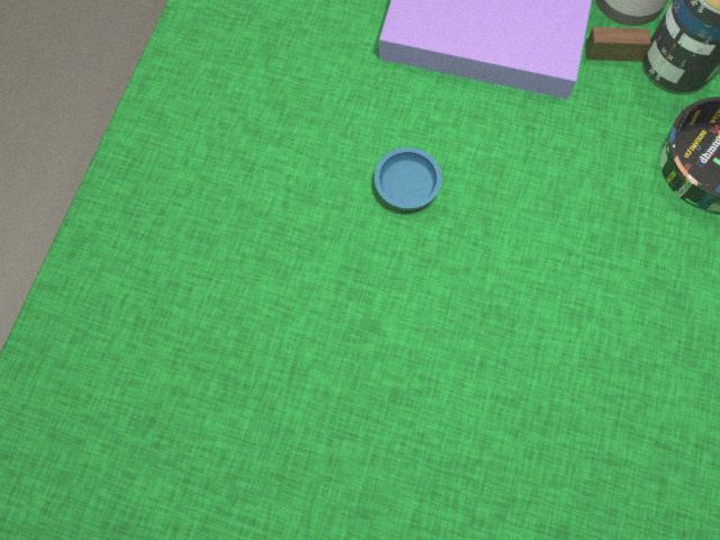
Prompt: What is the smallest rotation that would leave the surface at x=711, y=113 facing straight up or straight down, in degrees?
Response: 84

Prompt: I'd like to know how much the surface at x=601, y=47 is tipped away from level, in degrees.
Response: 88

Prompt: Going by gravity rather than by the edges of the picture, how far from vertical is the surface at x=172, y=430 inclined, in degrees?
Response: 90

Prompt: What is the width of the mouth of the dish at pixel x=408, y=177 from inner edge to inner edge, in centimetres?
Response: 5.1

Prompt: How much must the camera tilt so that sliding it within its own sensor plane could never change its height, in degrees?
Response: 20

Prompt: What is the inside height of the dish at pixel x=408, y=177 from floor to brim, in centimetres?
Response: 1.1

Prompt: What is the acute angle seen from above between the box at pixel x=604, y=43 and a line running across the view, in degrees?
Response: 3

